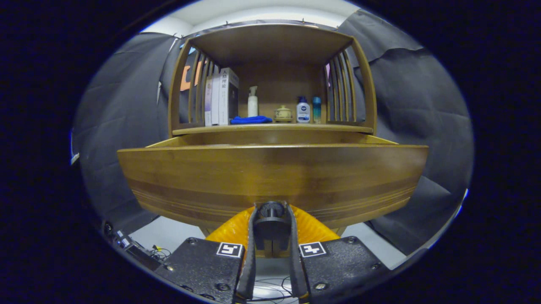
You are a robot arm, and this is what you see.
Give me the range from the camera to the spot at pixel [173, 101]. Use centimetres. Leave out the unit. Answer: 25.4
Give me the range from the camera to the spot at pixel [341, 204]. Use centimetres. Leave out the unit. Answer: 14.3
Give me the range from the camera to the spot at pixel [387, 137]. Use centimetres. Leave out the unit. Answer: 61.6
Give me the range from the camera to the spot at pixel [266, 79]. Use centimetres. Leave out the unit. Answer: 55.2
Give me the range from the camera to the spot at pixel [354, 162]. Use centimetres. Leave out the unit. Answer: 12.8
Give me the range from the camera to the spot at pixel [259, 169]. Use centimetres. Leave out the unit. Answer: 12.7
